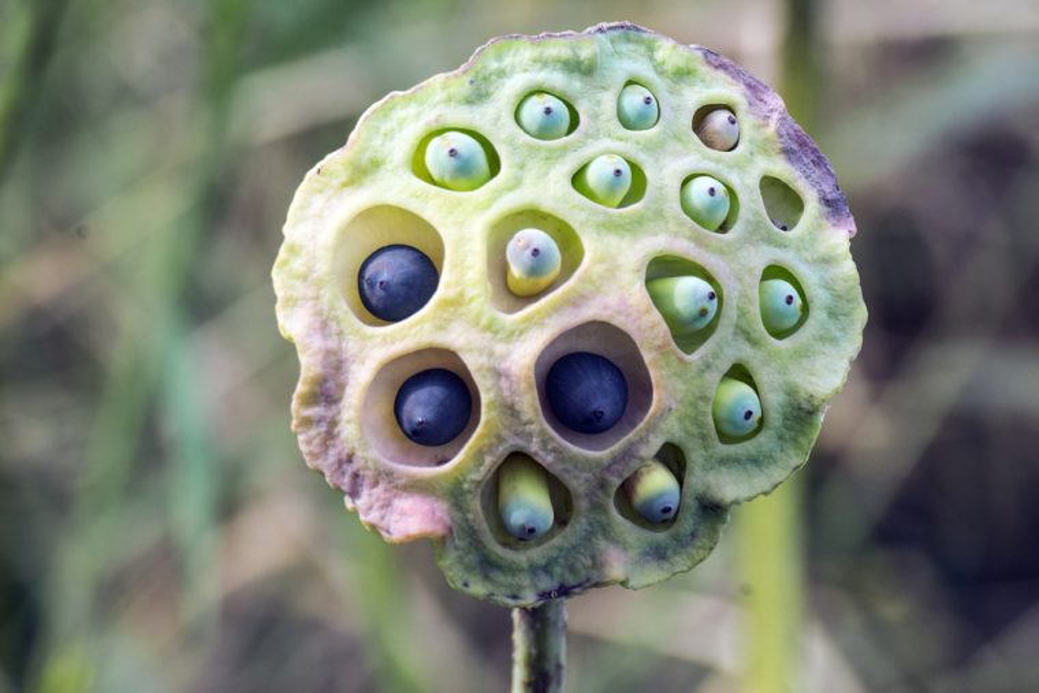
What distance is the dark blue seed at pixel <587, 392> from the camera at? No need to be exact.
11 inches
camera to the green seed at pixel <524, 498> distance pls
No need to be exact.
11 inches
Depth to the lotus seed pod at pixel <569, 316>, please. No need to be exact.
11 inches
